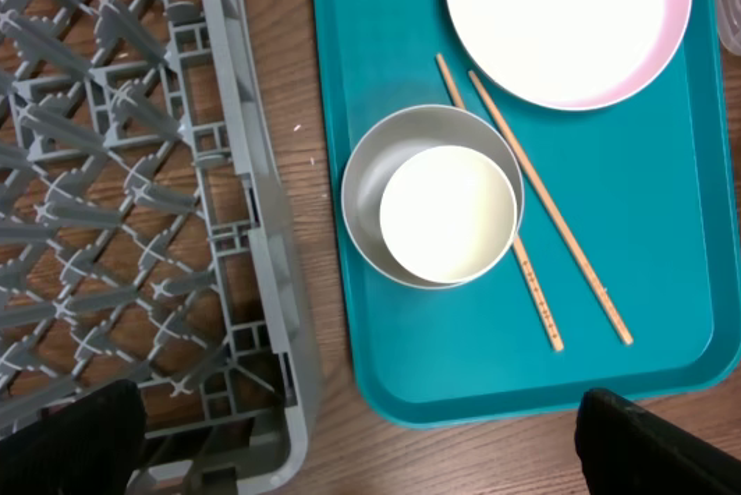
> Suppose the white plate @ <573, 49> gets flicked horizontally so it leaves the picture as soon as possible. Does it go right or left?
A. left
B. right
B
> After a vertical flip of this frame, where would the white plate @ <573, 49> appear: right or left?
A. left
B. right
B
